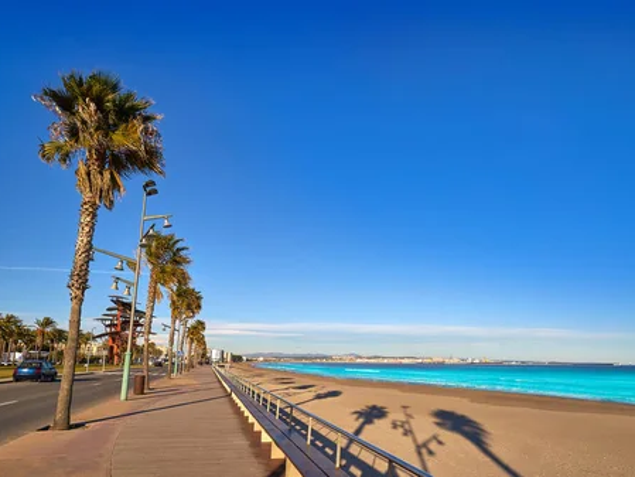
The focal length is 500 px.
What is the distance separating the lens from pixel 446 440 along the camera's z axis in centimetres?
1574

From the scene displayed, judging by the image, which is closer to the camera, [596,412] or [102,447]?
[102,447]

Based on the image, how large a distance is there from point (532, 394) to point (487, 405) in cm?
1728

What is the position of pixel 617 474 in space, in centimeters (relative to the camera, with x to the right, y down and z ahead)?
(738, 582, 1174)

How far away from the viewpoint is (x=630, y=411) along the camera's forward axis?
2974 centimetres

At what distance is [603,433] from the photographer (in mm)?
19032

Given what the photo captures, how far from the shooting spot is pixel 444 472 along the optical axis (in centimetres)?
1105

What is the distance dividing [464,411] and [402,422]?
27.4ft

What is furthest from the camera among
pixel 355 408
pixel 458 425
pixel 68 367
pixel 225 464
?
pixel 355 408

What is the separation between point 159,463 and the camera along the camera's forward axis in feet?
26.2

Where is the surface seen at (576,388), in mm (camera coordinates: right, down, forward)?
(32855, 19048, 60842)

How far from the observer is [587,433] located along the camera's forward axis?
18851 millimetres

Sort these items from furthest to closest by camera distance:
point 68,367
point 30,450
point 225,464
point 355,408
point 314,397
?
point 314,397
point 355,408
point 68,367
point 30,450
point 225,464

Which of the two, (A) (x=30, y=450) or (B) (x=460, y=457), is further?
(B) (x=460, y=457)

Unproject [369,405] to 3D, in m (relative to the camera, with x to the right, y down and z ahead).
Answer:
(3.01, 9.49, 28.06)

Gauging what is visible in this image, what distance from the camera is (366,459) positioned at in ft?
38.6

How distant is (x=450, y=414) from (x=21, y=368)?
1172 inches

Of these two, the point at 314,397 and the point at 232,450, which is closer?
the point at 232,450

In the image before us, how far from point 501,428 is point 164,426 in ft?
45.8

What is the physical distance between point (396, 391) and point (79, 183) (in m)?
36.3

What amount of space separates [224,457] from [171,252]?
27.7 meters

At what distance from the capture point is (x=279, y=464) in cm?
782

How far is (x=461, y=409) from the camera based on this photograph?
2755cm
